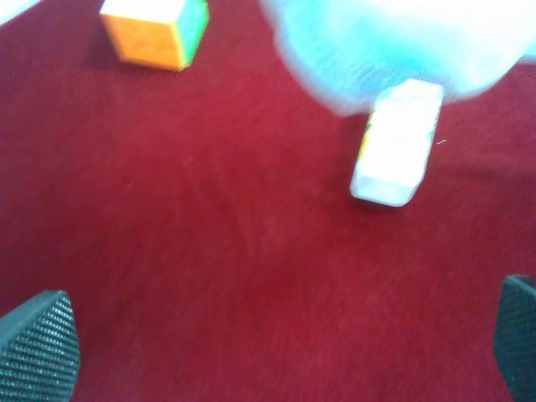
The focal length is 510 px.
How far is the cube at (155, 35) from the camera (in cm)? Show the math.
Actual size ≈ 8.0 cm
Edge pixels: (109, 35), (203, 35)
Size in the image = 203 − 109 = 94 px
Distance = focal length × actual size / size in the image = 510 × 8.0 / 94 = 43.4 cm
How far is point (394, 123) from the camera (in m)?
0.36
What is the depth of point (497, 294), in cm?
35.0
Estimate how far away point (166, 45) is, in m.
0.42
